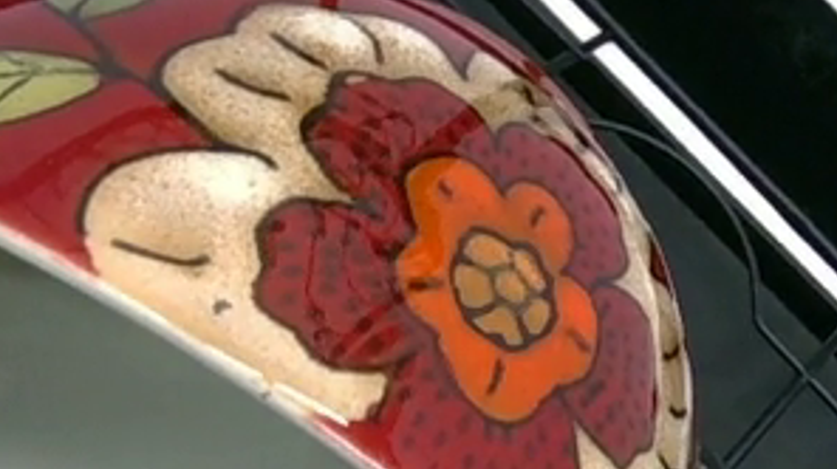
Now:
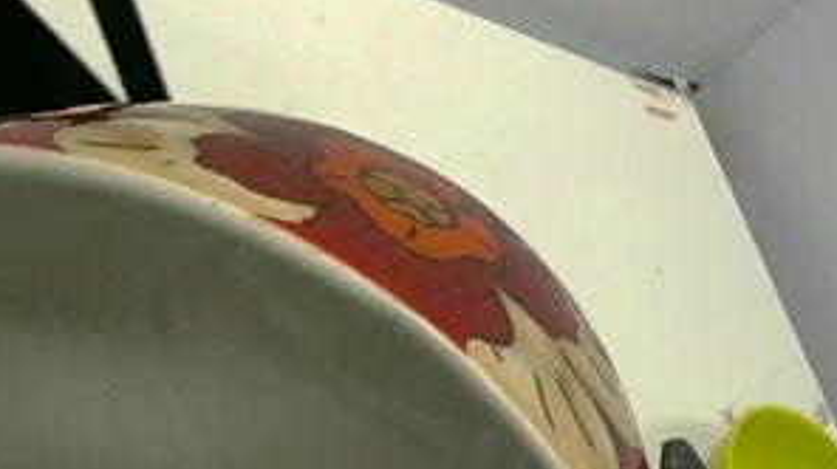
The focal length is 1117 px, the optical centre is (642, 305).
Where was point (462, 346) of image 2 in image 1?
moved
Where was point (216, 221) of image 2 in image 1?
moved
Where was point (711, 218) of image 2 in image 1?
out of view
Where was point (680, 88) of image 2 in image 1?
out of view
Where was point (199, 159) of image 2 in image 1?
moved
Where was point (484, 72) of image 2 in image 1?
out of view
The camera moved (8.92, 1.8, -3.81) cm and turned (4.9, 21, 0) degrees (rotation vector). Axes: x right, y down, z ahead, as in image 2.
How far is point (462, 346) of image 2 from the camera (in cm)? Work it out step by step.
Same point in image 1: it moved, so can't triangulate
Estimated depth ≈ 10.3 cm
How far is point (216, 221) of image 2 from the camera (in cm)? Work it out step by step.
Same point in image 1: it moved, so can't triangulate
Estimated depth ≈ 10.0 cm
